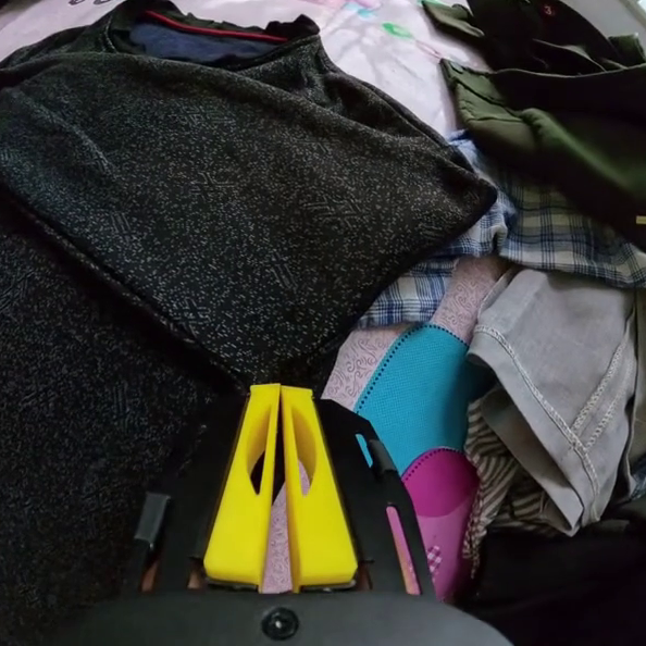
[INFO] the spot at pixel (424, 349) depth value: 23.1 cm
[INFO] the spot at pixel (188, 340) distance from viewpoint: 17.5 cm
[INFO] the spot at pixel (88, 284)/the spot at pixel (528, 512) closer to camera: the spot at pixel (88, 284)
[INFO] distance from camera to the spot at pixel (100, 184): 17.2 cm
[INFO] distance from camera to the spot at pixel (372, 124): 23.9 cm
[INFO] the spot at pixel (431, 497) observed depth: 21.6 cm
